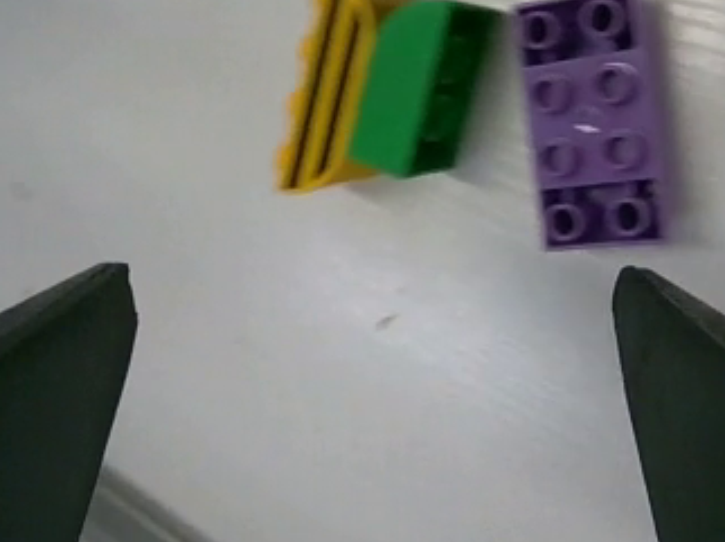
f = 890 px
Which side of the purple brick near [588, 46], right or left in the camera view, faces away from the green brick near [433, 41]?
A) left B) right
B)
Tap the green brick near [433, 41] on its left side, camera view. Does the green brick near [433, 41] end up farther or closer, relative to the purple brick near [588, 46]?
A) farther B) closer
B)
